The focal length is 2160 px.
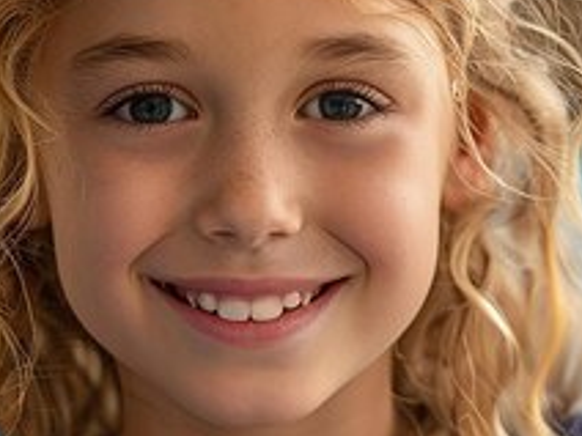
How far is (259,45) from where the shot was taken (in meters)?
0.87

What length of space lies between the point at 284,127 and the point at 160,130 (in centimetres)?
5

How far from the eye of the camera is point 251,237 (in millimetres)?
874

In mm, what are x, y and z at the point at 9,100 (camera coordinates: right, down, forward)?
(-119, -50, 916)

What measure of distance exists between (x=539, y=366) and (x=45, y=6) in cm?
29

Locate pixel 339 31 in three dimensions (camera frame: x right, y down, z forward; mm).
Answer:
(20, -77, 890)

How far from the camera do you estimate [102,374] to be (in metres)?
1.02

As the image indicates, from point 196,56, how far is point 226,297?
0.10 m

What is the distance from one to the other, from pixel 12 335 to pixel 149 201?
0.42 feet

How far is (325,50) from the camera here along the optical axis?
2.91ft

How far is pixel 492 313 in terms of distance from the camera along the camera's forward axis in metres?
0.99

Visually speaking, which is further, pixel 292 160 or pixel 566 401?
pixel 566 401

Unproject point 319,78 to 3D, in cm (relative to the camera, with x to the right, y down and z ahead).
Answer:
(1, -6, 89)

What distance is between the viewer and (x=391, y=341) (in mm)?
936

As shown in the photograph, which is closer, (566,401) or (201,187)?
(201,187)

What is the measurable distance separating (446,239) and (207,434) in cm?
14

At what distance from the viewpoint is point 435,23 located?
936 millimetres

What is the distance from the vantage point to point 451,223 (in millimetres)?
1004

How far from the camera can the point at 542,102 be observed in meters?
0.99

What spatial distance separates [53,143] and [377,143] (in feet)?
0.45
